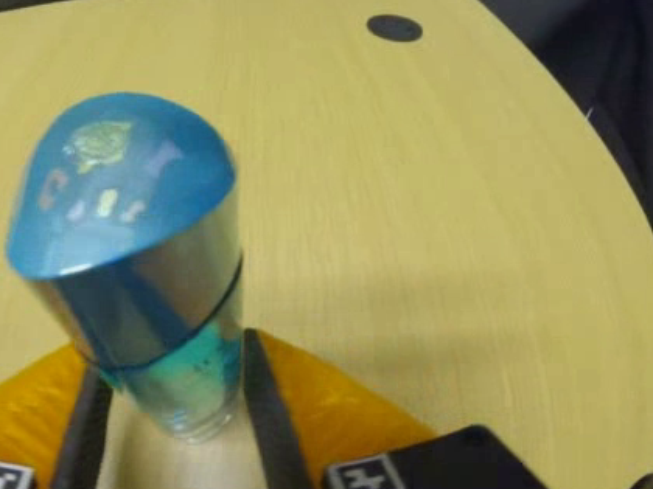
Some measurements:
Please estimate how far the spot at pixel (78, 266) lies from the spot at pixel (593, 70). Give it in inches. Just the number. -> 31.2
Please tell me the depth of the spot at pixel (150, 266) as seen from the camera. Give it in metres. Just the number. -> 0.070
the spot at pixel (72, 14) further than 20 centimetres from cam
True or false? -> true
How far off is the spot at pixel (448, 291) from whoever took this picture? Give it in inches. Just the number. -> 9.7
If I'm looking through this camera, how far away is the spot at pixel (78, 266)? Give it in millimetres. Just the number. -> 65
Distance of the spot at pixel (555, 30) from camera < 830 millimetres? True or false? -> true
